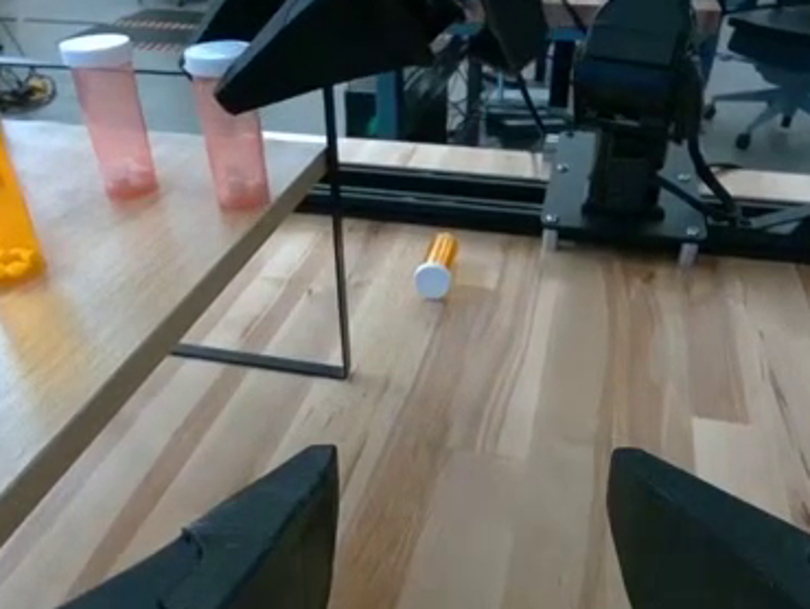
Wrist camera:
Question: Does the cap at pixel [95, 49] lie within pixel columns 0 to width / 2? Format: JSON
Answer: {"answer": "yes"}

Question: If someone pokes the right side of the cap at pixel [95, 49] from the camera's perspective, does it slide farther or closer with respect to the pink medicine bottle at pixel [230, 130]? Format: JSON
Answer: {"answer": "farther"}

